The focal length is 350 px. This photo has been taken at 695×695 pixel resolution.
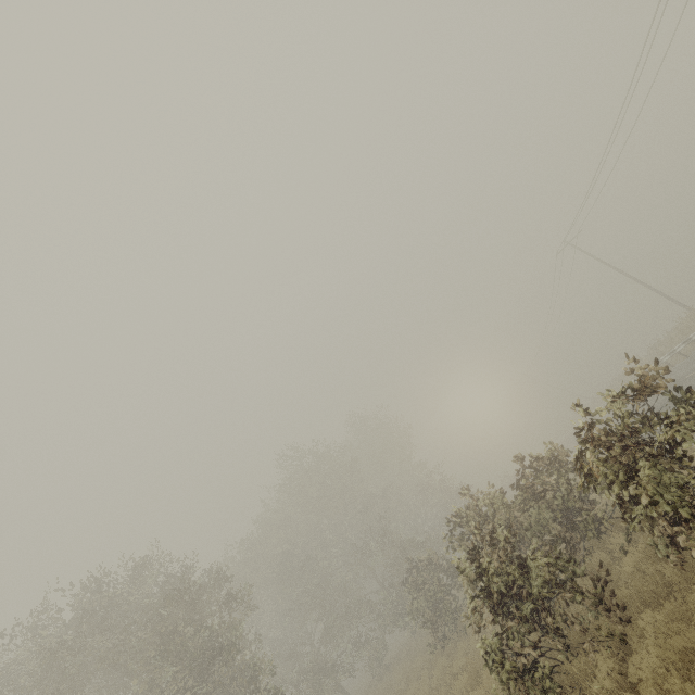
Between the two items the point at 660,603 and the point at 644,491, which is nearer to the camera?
the point at 644,491

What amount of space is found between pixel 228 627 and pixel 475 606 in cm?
1076

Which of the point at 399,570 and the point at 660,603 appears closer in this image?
the point at 660,603

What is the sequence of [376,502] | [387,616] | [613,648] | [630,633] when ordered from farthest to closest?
[376,502] → [387,616] → [613,648] → [630,633]

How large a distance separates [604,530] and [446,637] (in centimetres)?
1088

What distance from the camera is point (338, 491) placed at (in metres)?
28.0

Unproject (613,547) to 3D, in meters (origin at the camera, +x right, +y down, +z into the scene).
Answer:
(6.68, 5.04, 8.74)

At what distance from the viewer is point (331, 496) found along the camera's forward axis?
29609 millimetres

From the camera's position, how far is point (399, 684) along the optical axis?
744 inches

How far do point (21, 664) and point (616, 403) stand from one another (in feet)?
66.0

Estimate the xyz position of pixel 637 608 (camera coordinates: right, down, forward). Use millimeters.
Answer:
(5208, 4683, 6230)

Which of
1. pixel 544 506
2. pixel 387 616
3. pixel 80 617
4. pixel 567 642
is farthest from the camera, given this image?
pixel 387 616

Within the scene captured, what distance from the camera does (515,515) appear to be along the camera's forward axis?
1084cm

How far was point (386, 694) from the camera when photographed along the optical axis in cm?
1783

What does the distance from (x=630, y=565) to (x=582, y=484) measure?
312 centimetres

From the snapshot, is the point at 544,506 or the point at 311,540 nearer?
the point at 544,506

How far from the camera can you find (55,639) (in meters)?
12.1

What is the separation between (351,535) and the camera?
31609 mm

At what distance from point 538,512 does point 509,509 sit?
1.21m

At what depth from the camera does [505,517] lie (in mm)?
10820
